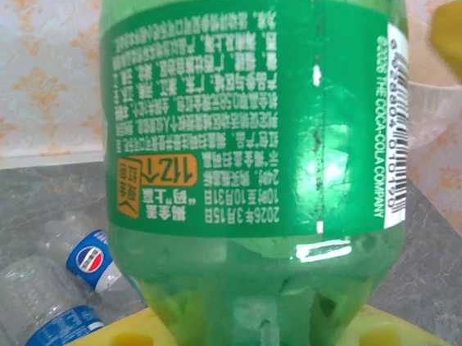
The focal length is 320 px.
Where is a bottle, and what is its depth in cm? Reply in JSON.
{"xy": [255, 110], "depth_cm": 5.3}
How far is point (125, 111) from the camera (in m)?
0.061
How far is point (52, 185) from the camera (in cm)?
44.3
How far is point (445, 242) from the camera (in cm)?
59.7
